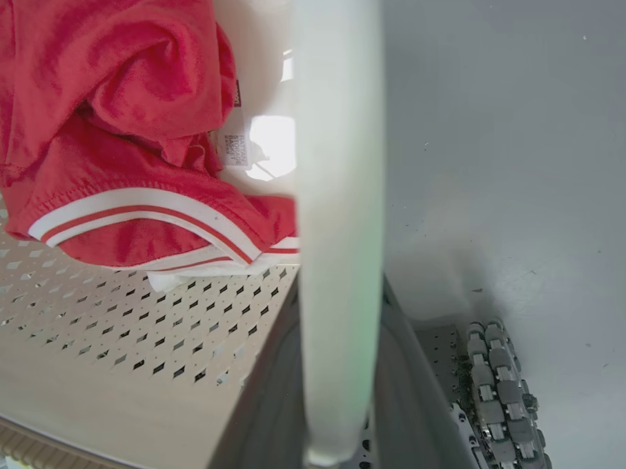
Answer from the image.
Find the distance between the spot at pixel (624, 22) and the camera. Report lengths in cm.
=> 31.5
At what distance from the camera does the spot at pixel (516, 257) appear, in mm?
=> 439
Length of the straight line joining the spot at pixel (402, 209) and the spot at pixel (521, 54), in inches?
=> 8.7
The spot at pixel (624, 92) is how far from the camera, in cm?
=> 33.7
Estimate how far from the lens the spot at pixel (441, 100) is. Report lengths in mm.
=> 401
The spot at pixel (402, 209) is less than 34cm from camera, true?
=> No
